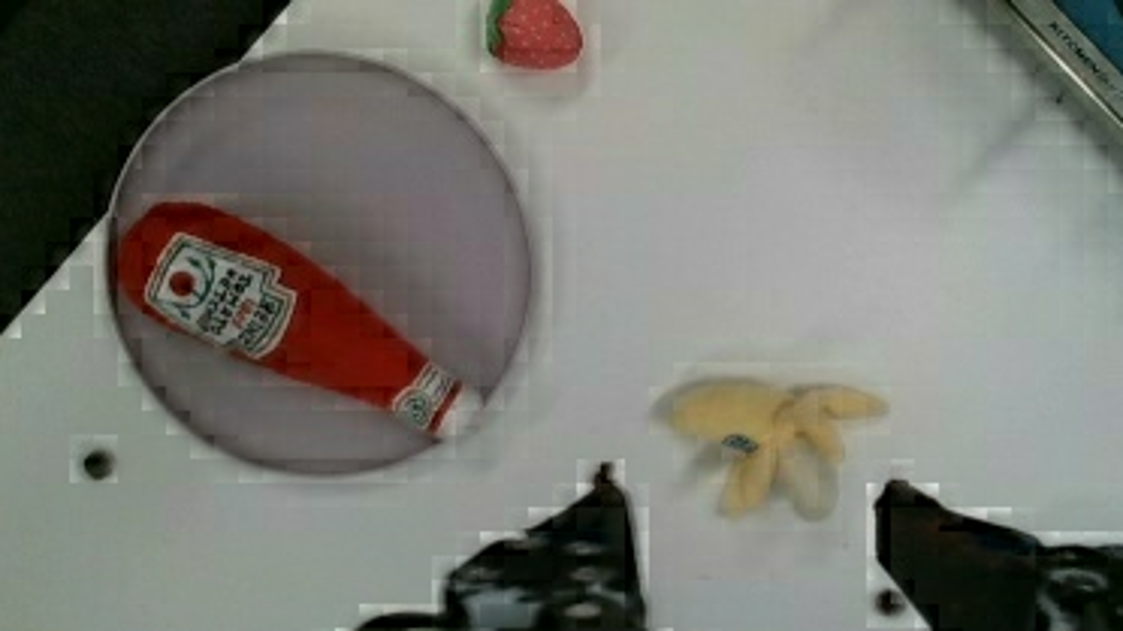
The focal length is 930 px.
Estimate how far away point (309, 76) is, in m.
0.54
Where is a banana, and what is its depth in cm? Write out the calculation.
Location: (768, 436)
Edge pixels: (763, 505), (773, 384)
Span in pixels = sqrt((773 - 763)**2 + (505 - 384)**2) = 121 px
True span ~ 7.5 cm
Depth = focal length * true span / span in pixels = 930 * 7.5 / 121 = 57.6 cm
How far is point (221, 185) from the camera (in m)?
0.53
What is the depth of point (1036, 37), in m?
0.57
